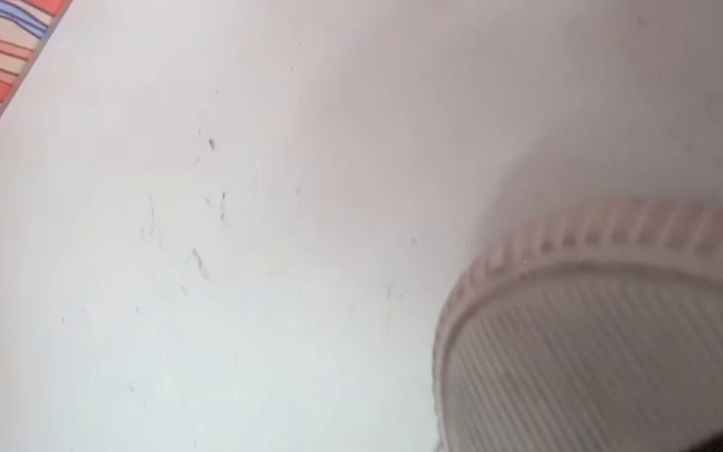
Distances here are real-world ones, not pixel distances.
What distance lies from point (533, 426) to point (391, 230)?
81 mm

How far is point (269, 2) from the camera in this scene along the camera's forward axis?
23.8 cm

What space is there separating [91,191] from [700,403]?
1.020ft

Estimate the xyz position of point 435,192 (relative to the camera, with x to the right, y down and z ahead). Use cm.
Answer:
(2.1, -1.0, 19.1)

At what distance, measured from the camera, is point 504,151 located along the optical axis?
17.9 cm

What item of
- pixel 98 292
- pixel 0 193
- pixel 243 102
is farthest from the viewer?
pixel 0 193

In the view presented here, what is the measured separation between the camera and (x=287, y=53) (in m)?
0.230

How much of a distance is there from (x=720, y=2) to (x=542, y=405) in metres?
0.097

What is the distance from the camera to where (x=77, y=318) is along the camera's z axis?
328 mm

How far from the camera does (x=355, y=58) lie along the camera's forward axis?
0.691 feet

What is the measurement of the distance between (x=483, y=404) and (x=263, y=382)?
11.7cm

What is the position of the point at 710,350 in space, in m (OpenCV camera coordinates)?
(0.060, 0.021, 0.118)

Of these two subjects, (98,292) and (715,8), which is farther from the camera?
(98,292)

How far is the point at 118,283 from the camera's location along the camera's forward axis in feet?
0.989

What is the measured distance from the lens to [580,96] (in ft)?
0.550

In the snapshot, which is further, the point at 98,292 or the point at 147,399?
the point at 98,292

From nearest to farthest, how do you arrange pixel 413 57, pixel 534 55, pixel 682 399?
pixel 682 399 < pixel 534 55 < pixel 413 57

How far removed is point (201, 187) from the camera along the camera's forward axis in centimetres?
26.0

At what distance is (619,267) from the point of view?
0.126 m

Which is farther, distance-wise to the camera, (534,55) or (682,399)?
(534,55)

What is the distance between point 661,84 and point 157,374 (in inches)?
9.38

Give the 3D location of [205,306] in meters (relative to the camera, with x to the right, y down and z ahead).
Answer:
(-0.075, 0.036, 0.255)

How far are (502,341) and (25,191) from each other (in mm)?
383
